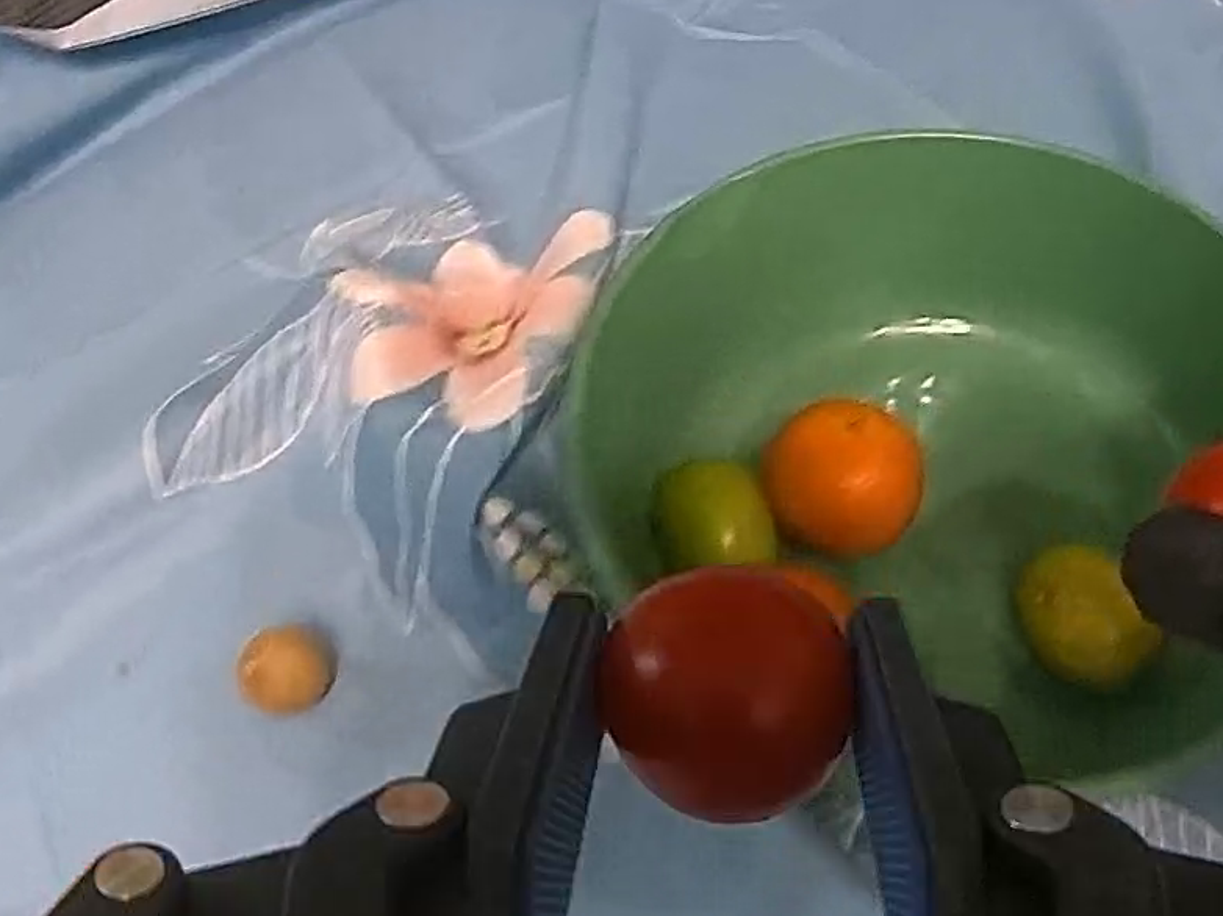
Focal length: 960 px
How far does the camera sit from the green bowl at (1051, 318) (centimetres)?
About 31.3 cm from the camera.
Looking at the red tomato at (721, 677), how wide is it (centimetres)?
Around 2.9 cm across.
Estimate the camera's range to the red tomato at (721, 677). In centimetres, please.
I'd say 10.2 cm.
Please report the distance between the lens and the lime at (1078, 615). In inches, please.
The depth is 9.3 in.
